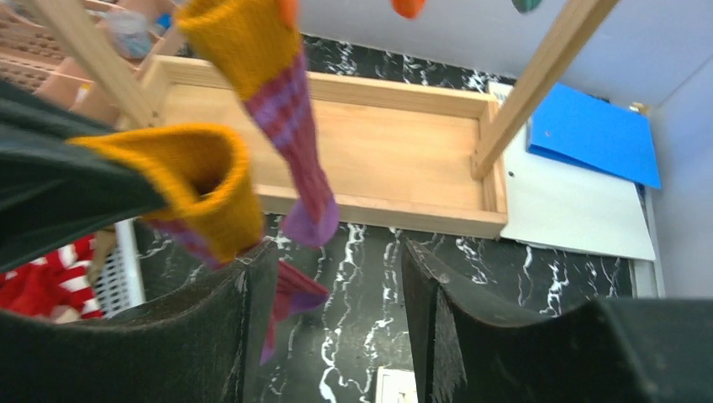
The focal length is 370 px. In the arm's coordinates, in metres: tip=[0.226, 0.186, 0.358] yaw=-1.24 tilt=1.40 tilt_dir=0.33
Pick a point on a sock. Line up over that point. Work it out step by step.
Sock: pixel (236, 31)
Going straight down, the gripper lands at: (345, 359)
Error right in the picture ~ -0.044 m
Error up in the picture ~ 0.086 m
Picture right, in the arm's axes = (cos(yaw), sin(yaw)) = (cos(-1.24), sin(-1.24)) = (0.325, -0.946)
Picture up, in the arm's axes = (-sin(yaw), cos(yaw)) = (0.946, 0.325)
Move = error right * picture right + error up * picture up = -0.044 * (0.325, -0.946) + 0.086 * (0.946, 0.325) = (0.067, 0.070) m
Target = tip + move = (0.226, 0.186) + (0.067, 0.070) = (0.293, 0.256) m
Distance to move = sqrt(0.067**2 + 0.070**2) = 0.097 m
Already lined up (within 0.02 m)? 0.097 >= 0.02, so no
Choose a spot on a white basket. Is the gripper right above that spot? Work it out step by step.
White basket: pixel (117, 294)
Going straight down, the gripper lands at: (345, 359)
Error right in the picture ~ -0.293 m
Error up in the picture ~ 0.077 m
Picture right, in the arm's axes = (cos(yaw), sin(yaw)) = (cos(-1.24), sin(-1.24)) = (0.325, -0.946)
Picture up, in the arm's axes = (-sin(yaw), cos(yaw)) = (0.946, 0.325)
Move = error right * picture right + error up * picture up = -0.293 * (0.325, -0.946) + 0.077 * (0.946, 0.325) = (-0.022, 0.302) m
Target = tip + move = (0.226, 0.186) + (-0.022, 0.302) = (0.204, 0.488) m
Distance to move = sqrt((-0.022)**2 + 0.302**2) = 0.303 m
Lined up (within 0.02 m)? 0.303 >= 0.02, so no
